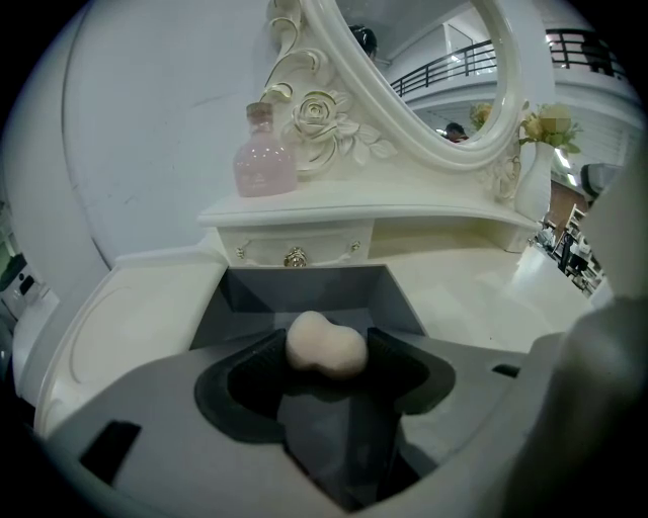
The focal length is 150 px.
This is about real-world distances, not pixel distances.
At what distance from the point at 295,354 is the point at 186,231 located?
37.4 centimetres

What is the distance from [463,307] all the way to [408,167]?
23.2cm

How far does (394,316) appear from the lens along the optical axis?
0.330 feet

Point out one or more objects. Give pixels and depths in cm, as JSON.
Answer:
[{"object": "open grey box", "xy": [305, 291], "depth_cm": 12.1}, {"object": "small drawer knob", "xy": [294, 258], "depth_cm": 14.1}]

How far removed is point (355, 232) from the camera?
15.5 centimetres

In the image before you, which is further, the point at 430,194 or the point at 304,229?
the point at 430,194

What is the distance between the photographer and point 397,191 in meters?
0.187

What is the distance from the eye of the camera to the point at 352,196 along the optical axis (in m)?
0.150

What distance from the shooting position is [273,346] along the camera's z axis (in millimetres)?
68

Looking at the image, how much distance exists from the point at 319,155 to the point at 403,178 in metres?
0.152

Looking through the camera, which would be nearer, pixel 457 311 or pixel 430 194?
pixel 457 311

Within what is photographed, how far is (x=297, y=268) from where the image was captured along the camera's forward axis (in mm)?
109

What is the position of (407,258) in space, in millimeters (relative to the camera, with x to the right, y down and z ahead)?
(124, 5, 215)

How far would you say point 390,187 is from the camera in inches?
8.32

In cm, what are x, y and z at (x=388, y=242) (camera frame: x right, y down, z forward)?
(10.7, -2.3, 24.9)

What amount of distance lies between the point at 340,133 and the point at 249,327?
0.867 ft

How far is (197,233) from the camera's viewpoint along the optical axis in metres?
0.282

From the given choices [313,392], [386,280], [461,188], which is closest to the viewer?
[313,392]
